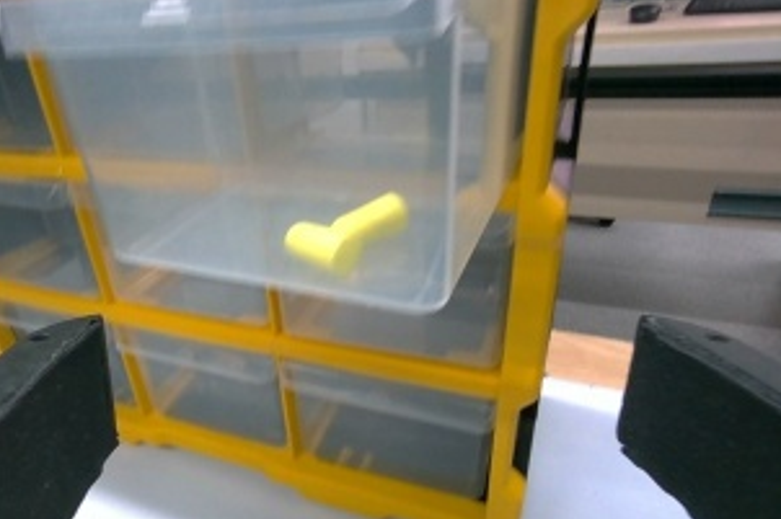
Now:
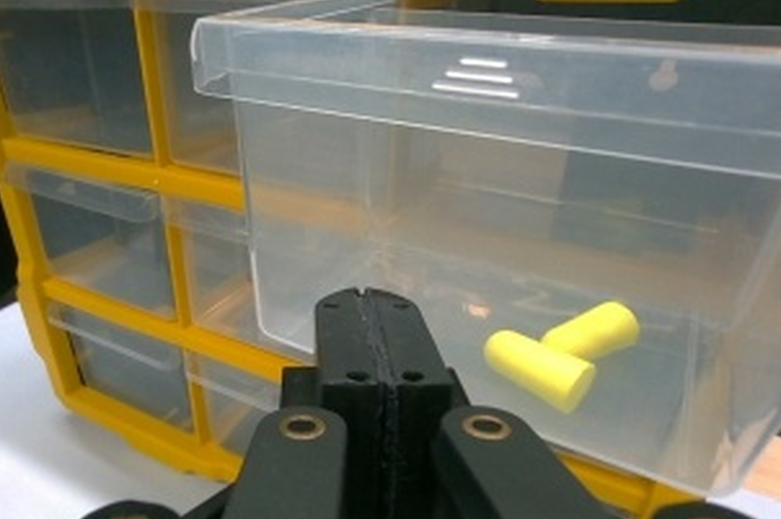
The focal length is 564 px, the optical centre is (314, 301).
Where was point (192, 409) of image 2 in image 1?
[130, 380]
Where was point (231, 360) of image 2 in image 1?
[153, 325]
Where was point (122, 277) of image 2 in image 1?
[50, 266]
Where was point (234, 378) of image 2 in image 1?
[158, 342]
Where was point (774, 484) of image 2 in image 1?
hidden
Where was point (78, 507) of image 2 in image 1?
hidden
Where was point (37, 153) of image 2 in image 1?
out of view
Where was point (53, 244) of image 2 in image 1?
out of view
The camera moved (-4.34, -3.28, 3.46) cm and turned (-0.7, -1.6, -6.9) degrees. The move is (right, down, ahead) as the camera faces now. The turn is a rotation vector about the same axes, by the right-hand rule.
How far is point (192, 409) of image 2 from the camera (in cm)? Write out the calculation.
Same point in image 1: (130, 380)
Lens distortion: small
Corrected for the turn = (130, 380) rotated by (0.7, 1.6, 6.9) degrees = (140, 351)
Shift in y = 351 − 409 = -58 px
Pixels from centre = 351 − 301 = 50 px
Depth = (focal length × move down − pixels from centre × move ahead) ÷ shift = (564 × (-3.28) − 50 × 3.46) ÷ (-58) = (-1849.92 − 173) ÷ (-58) = -2022.92 ÷ (-58) = 34.9 cm
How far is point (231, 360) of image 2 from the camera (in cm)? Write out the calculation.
Same point in image 1: (153, 325)
Lens distortion: small
Corrected for the turn = (153, 325) rotated by (0.7, 1.6, 6.9) degrees = (169, 300)
Shift in x = 169 − 231 = -62 px
Pixels from centre = 169 − 314 = -145 px
Depth = (focal length × move right − pixels from centre × move ahead) ÷ shift = (564 × (-4.34) − (-145) × 3.46) ÷ (-62) = (-2447.76 − (-501.7)) ÷ (-62) = -1946.06 ÷ (-62) = 31.4 cm
